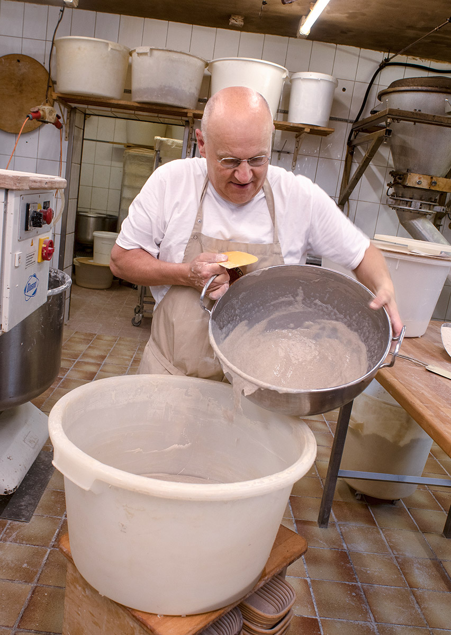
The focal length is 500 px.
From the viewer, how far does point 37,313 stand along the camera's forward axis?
75.6 inches

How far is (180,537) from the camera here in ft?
2.88

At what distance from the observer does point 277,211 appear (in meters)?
1.40

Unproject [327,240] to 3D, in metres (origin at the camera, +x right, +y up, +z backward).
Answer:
(0.29, 0.22, -1.44)

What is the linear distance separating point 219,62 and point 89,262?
8.87ft

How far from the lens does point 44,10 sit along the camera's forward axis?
3.87m

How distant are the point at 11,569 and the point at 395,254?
69.2 inches

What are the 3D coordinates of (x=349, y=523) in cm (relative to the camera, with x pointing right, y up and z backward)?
(54, -89, -216)

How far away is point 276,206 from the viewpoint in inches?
55.0

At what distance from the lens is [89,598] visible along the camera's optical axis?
1.09 m

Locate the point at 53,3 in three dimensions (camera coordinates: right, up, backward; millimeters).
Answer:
(-1302, 2378, -3795)

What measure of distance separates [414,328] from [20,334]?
153 centimetres

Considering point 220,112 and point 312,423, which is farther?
point 312,423

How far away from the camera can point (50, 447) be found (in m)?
2.41

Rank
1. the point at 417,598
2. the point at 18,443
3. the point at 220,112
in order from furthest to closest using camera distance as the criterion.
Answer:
1. the point at 18,443
2. the point at 417,598
3. the point at 220,112

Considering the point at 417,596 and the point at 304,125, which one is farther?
the point at 304,125

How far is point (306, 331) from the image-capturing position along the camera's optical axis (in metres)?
1.32

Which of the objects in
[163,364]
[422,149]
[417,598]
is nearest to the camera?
[163,364]

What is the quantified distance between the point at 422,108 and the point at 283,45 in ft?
4.28

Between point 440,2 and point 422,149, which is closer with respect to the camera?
point 440,2

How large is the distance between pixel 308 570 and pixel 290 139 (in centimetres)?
331

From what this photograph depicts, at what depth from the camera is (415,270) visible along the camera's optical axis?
191 centimetres

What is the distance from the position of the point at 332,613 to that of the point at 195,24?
13.2ft
